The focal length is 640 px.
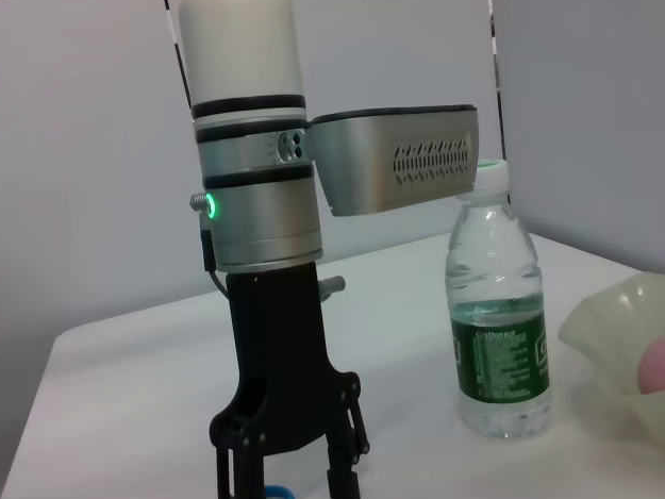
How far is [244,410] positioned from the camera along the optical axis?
0.298m

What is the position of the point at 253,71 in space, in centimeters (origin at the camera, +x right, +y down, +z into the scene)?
(-3.4, -7.8, 28.3)

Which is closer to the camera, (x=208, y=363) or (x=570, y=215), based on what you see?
(x=208, y=363)

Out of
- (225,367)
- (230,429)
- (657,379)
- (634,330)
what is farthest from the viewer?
(225,367)

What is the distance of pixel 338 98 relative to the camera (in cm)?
81.9

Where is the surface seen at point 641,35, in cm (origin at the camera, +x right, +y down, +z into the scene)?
(28.6, -19.8, 60.0)

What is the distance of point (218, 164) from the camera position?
0.961ft

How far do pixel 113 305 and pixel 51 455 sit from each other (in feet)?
1.099

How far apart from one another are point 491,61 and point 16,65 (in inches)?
22.63

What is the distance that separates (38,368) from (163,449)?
409mm

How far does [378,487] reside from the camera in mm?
394

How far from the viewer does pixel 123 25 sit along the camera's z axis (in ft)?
2.430

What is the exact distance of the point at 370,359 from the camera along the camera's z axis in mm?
563

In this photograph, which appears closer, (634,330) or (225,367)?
(634,330)

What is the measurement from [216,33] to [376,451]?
0.931 ft

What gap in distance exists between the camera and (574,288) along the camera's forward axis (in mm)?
637

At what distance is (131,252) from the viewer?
0.806m

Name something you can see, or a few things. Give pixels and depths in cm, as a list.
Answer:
- peach (658, 367): 39.3 cm
